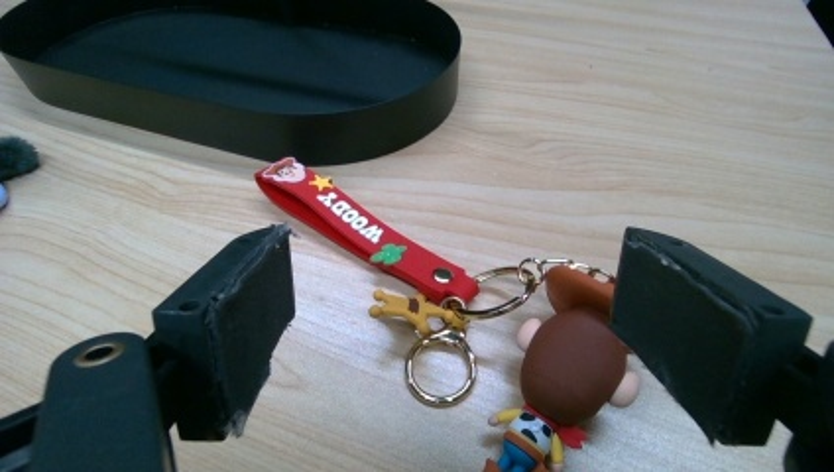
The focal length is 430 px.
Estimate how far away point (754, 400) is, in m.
0.064
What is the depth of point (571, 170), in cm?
21.0
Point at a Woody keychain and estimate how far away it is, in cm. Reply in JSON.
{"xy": [299, 191], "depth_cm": 18.0}
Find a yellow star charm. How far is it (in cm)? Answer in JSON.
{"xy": [323, 181], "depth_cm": 18.5}
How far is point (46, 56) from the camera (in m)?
0.291
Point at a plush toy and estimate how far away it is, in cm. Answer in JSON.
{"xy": [577, 378], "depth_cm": 11.6}
